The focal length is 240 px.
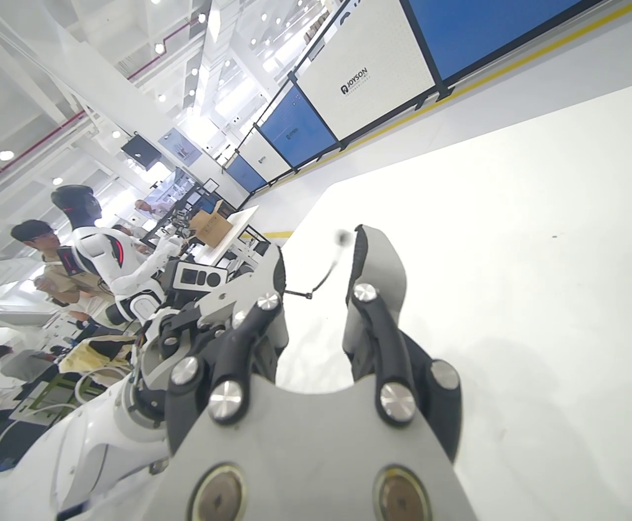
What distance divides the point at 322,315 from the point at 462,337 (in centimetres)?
20.1

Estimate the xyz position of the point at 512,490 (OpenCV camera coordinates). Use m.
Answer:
(0.123, 0.154, 0.139)

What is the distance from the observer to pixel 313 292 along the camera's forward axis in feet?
1.361

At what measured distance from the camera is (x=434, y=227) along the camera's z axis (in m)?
0.320

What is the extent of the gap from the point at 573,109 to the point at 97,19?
484.9cm

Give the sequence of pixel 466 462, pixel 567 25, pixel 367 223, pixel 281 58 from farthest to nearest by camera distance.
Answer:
pixel 281 58, pixel 567 25, pixel 367 223, pixel 466 462

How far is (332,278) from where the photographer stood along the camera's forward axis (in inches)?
16.03

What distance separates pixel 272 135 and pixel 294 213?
1773 millimetres

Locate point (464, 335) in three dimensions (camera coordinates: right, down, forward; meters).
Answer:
(0.138, 0.083, 0.212)

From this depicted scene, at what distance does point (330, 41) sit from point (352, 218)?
2.564m

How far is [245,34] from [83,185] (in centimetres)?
461.6

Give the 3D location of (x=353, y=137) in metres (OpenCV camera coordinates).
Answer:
(0.450, -1.461, 2.941)

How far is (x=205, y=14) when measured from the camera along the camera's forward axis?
3.682 metres

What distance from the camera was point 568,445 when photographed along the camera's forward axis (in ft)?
0.446

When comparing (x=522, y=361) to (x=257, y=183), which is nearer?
(x=522, y=361)

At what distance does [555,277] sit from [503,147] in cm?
22.5

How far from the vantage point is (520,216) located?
0.246 metres

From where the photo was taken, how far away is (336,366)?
0.931ft

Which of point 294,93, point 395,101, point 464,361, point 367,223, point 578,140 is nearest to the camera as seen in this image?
point 464,361

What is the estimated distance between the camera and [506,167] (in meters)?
0.300

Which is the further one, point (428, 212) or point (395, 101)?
point (395, 101)

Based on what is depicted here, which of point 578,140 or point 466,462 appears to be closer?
point 466,462

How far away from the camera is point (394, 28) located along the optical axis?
5.943 ft
